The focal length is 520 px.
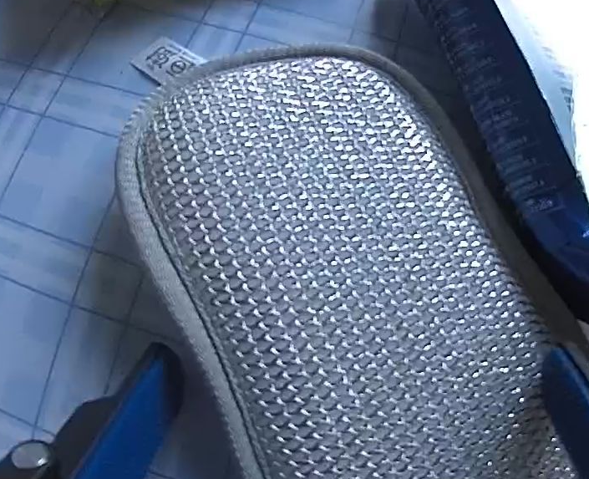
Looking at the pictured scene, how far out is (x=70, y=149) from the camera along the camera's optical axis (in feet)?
0.469

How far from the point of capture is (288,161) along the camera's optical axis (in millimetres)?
127

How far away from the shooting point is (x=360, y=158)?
0.131 m

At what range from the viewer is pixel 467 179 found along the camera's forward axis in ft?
0.445

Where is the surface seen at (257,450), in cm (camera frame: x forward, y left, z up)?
(10.6, 0.9, -4.6)

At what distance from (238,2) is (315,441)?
0.144 metres

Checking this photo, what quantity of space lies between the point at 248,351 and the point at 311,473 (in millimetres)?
30

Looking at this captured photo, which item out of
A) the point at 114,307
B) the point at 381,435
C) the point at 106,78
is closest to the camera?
the point at 381,435

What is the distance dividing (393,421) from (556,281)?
6.0 centimetres

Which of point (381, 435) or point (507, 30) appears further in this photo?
point (507, 30)

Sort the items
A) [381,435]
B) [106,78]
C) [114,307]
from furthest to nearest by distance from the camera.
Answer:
1. [106,78]
2. [114,307]
3. [381,435]

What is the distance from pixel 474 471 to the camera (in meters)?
0.105

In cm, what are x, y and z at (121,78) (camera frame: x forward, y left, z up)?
(15.3, 5.7, 5.0)

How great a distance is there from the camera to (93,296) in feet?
0.425

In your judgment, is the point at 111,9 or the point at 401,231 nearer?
the point at 401,231

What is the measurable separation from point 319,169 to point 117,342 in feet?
0.225

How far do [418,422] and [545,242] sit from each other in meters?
0.059

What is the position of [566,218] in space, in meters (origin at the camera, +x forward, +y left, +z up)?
(0.120, -0.070, 0.005)

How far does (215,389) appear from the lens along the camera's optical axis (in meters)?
0.109

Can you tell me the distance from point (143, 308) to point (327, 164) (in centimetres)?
6.1

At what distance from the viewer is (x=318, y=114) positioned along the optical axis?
0.134 meters

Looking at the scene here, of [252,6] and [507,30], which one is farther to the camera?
[252,6]

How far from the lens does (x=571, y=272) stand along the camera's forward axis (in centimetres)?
12.2
